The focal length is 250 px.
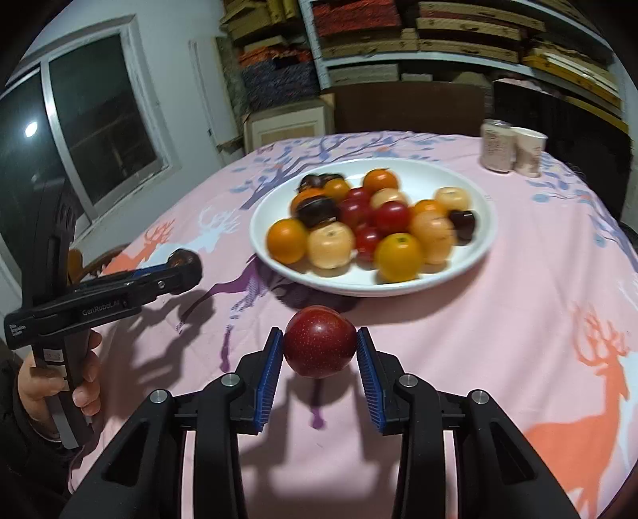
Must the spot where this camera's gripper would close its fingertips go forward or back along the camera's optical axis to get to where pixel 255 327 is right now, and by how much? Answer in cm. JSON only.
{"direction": "forward", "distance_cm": 6.5}

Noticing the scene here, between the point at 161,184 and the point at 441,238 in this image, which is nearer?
the point at 441,238

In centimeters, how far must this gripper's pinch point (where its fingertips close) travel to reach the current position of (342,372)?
4.0

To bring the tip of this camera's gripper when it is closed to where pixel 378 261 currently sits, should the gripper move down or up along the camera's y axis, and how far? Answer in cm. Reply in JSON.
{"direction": "up", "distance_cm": 4.4}

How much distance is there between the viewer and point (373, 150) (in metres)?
0.459

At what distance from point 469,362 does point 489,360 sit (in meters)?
0.015

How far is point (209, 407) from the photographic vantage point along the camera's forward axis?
62mm

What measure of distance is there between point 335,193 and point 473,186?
162 mm

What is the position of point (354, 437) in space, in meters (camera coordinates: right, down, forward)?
(0.020, 0.095, 0.118)

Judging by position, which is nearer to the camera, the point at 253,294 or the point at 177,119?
the point at 253,294

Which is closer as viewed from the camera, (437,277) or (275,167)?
(437,277)

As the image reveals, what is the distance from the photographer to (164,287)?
15.3cm

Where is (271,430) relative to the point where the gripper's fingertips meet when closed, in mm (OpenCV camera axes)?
(-32, 63, 0)

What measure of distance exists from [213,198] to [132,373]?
33.7 centimetres

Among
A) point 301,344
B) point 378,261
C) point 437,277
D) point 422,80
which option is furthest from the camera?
point 422,80

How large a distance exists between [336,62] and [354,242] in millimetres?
1377

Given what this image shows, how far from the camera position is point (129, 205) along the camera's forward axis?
3.178ft

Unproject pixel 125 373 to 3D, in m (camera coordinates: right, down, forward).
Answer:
(-0.196, 0.101, 0.171)

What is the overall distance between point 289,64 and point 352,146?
51.61 inches

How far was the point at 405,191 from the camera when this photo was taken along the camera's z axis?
29.7cm

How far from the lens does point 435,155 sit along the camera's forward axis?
39.7 cm

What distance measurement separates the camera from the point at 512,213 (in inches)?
9.30

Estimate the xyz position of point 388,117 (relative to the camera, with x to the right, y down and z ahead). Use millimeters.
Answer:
(361, -822, 1080)

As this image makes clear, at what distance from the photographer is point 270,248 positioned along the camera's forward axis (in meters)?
0.189

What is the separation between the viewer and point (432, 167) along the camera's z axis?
28.5 centimetres

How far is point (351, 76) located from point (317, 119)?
33.2 cm

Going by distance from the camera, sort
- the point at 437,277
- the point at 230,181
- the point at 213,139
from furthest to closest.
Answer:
the point at 213,139 > the point at 230,181 > the point at 437,277
